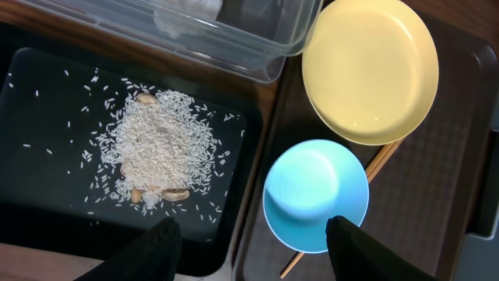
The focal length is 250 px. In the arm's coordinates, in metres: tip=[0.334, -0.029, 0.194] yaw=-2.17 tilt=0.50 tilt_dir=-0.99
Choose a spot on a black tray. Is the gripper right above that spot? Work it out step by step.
Black tray: at (47, 222)
Going straight down, the gripper lands at: (214, 170)
Error right in the picture: about -0.172 m
Error up in the picture: about -0.053 m
Picture right, in the arm's axes = (cos(yaw), sin(yaw)) = (cos(-2.17), sin(-2.17)) = (-0.564, -0.826)
Picture up, in the arm's axes = (-sin(yaw), cos(yaw)) = (0.826, -0.564)
Move = error right * picture right + error up * picture up = -0.172 * (-0.564, -0.826) + (-0.053) * (0.826, -0.564) = (0.053, 0.172) m
New position = tip + move = (0.334, -0.029) + (0.053, 0.172) = (0.387, 0.143) m
Distance to move = sqrt(0.053^2 + 0.172^2) = 0.180 m
Lined up (within 0.02 m)? 0.180 >= 0.02, so no
